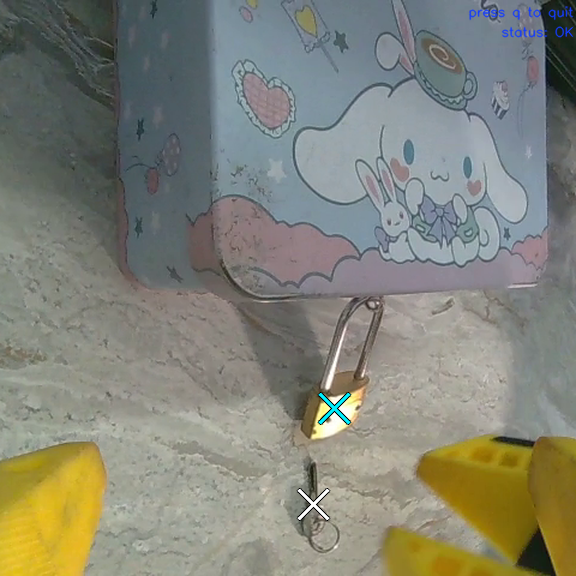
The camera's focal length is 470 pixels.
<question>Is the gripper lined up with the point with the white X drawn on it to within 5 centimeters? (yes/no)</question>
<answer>No</answer>
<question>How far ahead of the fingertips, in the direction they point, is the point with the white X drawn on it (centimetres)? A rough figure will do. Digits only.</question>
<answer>9</answer>
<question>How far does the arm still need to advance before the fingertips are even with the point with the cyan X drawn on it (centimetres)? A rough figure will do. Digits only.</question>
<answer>10</answer>
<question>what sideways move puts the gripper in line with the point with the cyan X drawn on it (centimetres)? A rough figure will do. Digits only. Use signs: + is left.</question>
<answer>-1</answer>
